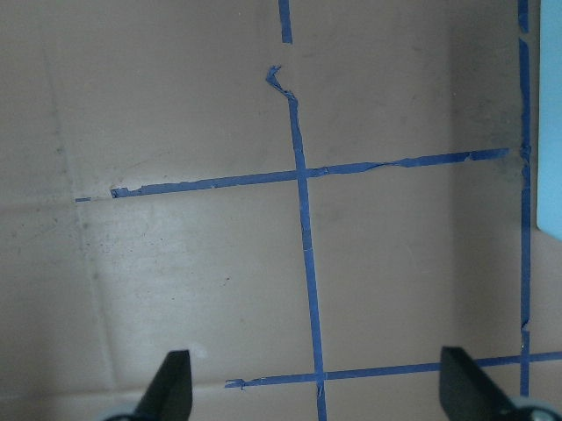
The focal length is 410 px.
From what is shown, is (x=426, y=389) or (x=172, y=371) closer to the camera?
(x=172, y=371)

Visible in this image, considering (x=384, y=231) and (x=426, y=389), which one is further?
(x=426, y=389)

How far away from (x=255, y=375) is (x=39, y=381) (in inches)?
10.39

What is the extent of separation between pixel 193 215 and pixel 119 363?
0.205 meters

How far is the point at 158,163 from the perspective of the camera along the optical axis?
440mm

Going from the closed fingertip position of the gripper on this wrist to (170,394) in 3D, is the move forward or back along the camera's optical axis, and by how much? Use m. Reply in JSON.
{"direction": "back", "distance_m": 0.040}

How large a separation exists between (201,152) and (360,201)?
0.180 meters

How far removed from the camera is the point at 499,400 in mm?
111

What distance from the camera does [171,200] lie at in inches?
17.59

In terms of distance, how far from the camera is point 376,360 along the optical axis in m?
0.476

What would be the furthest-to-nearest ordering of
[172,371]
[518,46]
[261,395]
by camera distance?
1. [261,395]
2. [518,46]
3. [172,371]

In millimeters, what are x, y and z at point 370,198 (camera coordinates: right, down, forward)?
(91, -10, 443)

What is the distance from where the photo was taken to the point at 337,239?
0.451m

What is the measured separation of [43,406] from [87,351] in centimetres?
9.9

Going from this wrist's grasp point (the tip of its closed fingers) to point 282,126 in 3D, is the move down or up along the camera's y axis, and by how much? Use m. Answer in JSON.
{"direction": "up", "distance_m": 0.146}

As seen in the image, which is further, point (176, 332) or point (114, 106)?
point (176, 332)

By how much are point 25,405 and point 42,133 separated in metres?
0.336

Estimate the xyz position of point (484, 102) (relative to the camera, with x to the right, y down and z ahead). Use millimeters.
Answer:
(206, -110, 422)

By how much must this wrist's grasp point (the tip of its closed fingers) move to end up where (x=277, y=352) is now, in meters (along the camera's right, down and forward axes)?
(-0.021, 0.110, 0.317)

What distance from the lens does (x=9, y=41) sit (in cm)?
42.0

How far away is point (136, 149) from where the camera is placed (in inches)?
17.22

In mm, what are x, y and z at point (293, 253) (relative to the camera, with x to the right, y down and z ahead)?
(8, 51, 455)

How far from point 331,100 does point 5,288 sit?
42.9cm

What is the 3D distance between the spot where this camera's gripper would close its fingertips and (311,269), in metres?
0.299

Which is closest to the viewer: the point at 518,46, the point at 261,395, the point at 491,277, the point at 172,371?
the point at 172,371

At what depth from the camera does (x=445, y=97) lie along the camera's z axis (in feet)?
1.385

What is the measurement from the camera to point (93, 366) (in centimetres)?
48.5
